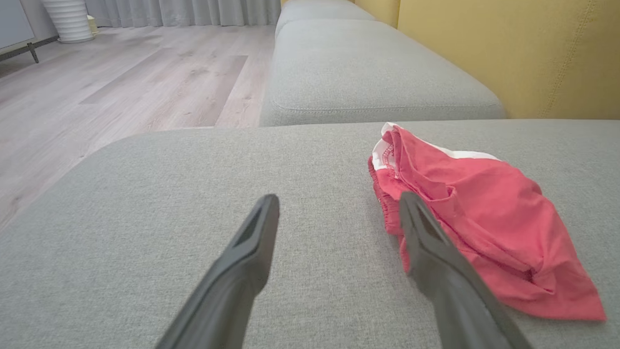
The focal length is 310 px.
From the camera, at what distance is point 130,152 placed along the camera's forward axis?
1.428 ft

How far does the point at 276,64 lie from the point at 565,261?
853 mm

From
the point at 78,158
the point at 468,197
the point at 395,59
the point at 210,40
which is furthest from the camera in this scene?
the point at 210,40

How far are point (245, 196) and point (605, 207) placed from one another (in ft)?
1.219

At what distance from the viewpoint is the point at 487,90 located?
0.708m

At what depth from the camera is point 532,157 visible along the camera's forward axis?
0.361 m

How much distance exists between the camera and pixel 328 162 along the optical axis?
368mm

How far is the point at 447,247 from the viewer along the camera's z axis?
77 millimetres

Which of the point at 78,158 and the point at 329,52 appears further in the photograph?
the point at 78,158

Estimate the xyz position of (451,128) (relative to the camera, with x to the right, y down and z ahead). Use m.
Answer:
(0.218, -0.071, 0.453)

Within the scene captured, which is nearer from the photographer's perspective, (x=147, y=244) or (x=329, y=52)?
(x=147, y=244)

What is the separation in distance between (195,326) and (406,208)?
0.067 meters

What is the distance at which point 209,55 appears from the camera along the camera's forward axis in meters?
2.391

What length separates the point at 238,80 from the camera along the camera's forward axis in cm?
185.7

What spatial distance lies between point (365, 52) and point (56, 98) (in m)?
1.683

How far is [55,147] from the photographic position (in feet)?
4.016

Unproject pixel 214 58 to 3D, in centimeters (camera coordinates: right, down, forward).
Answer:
(-69.4, -85.0, 229.2)

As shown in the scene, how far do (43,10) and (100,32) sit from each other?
55.9 centimetres

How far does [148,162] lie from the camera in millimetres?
403

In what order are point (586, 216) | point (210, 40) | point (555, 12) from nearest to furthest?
1. point (586, 216)
2. point (555, 12)
3. point (210, 40)

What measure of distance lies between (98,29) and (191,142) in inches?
152.64

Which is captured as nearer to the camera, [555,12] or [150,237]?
[150,237]

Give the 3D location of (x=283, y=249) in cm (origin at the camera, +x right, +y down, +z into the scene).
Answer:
(-2.2, 6.4, 26.1)
